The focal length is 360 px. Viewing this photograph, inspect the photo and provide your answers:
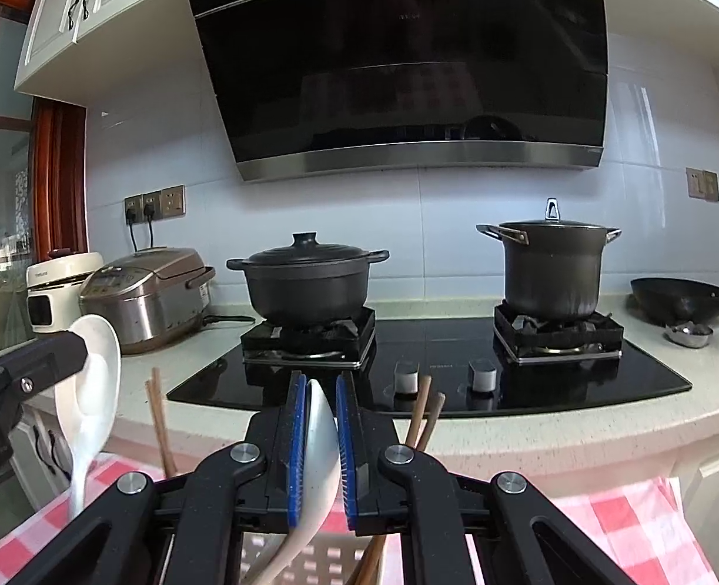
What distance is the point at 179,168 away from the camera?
3.160 ft

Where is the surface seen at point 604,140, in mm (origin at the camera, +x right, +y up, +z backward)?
(694, 413, -776)

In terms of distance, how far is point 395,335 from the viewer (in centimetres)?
74.8

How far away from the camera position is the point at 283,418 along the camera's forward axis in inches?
3.67

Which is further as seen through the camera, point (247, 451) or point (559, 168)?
point (559, 168)

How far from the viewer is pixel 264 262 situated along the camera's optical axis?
595 millimetres

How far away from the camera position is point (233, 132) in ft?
2.51

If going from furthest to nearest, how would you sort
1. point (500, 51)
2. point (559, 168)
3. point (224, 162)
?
1. point (224, 162)
2. point (559, 168)
3. point (500, 51)

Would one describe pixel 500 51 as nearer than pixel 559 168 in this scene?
Yes

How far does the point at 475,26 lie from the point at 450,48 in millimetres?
77

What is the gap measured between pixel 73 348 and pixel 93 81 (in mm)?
1246

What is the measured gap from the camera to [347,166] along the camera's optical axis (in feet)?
2.65

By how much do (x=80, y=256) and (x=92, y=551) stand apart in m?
1.03

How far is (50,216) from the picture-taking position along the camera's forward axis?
0.95 metres

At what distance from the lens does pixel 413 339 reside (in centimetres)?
71.3

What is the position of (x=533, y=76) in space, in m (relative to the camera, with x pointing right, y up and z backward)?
(0.389, 0.458, -0.618)

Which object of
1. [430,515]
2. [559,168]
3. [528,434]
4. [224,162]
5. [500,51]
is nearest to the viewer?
[430,515]

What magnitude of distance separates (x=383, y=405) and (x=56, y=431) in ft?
2.10

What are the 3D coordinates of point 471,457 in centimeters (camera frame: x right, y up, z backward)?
(12.0, -16.9, -33.7)

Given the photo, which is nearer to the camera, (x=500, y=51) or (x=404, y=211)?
(x=500, y=51)

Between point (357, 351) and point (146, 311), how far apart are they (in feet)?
1.50

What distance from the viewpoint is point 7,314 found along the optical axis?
909 mm

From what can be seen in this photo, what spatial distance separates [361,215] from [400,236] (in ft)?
0.37
